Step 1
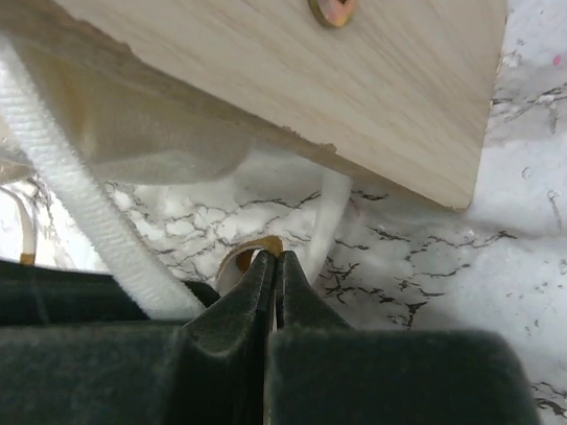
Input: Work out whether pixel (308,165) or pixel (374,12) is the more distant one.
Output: Pixel (308,165).
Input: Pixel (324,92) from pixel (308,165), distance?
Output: 11.8 cm.
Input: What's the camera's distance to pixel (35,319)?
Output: 9.7 cm.
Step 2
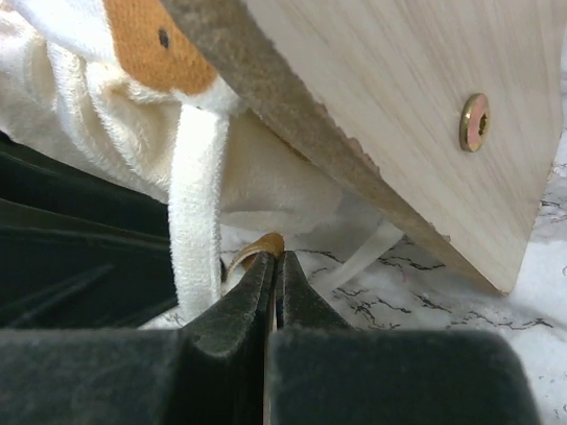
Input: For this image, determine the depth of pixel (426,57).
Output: 6.2 cm.
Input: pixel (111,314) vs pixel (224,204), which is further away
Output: Pixel (111,314).
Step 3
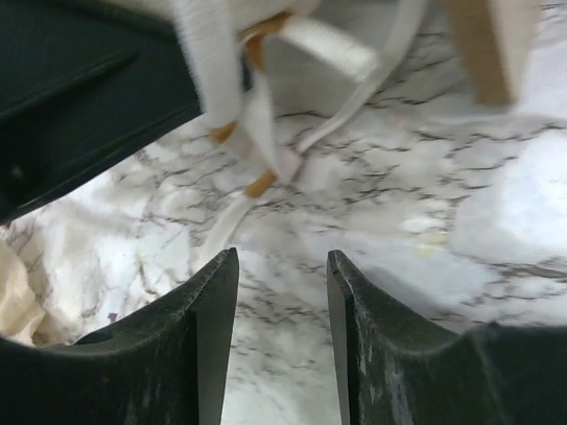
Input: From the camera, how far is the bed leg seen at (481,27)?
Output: 9.9 cm.
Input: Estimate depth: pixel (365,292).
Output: 10.1 cm.
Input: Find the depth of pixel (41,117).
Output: 11.3 cm.
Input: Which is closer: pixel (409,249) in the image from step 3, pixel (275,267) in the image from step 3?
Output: Pixel (409,249) in the image from step 3.
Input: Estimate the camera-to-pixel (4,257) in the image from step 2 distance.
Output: 11.7 cm.
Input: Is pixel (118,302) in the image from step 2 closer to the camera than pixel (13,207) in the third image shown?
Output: No.
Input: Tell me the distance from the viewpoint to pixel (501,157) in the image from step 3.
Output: 14.0 cm.
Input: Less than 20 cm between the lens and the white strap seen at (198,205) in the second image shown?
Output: Yes.
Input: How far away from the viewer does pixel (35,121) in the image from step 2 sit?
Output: 14.7 cm.
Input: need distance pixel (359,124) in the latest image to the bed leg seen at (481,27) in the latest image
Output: 7.7 cm.
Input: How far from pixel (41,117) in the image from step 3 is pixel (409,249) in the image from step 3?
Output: 12.6 cm.
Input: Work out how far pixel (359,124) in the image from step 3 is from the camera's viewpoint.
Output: 17.4 cm.
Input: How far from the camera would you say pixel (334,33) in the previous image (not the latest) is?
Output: 4.5 cm.
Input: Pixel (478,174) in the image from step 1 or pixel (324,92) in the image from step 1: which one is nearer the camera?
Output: Pixel (324,92) in the image from step 1.
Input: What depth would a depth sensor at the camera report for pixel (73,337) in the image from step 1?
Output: 3.4 cm.
